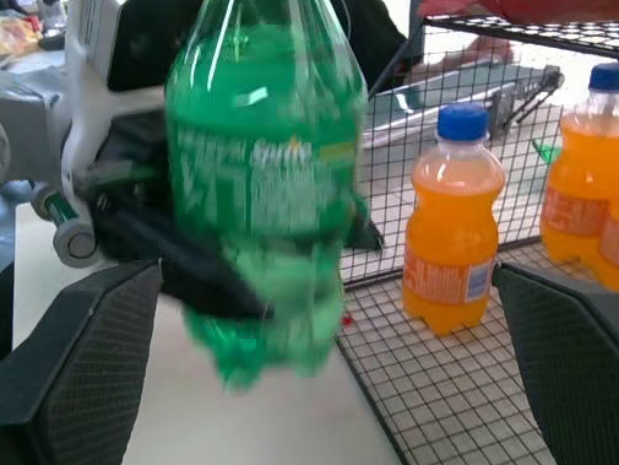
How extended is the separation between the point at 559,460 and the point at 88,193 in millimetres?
158

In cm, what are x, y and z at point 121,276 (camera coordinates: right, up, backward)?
(-3.2, -0.8, -8.2)

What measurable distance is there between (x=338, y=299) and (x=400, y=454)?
0.148m

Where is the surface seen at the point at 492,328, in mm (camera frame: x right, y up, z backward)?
(136, -71, -365)

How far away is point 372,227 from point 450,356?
0.183 m

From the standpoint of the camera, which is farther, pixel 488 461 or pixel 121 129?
pixel 488 461

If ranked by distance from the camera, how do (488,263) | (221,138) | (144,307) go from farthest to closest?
1. (488,263)
2. (221,138)
3. (144,307)

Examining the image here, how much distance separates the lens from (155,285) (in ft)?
0.307

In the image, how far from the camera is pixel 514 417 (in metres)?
0.299

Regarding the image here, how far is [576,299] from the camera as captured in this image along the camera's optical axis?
76 millimetres

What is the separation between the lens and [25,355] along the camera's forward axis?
6.0cm

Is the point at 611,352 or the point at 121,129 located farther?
the point at 121,129

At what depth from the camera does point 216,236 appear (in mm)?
150

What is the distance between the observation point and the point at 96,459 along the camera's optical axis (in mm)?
66

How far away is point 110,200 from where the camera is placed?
167mm

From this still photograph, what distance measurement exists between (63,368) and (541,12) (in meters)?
0.232

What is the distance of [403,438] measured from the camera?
0.290 m

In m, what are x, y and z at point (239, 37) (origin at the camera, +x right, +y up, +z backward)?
(-0.020, 0.055, -0.137)

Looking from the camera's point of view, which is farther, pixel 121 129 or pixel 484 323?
pixel 484 323

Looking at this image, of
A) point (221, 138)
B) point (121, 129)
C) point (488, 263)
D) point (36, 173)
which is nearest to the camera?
point (221, 138)

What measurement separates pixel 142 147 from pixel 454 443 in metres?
0.241

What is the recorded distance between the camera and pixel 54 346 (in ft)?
0.202

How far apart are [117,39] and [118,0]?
0.039 feet
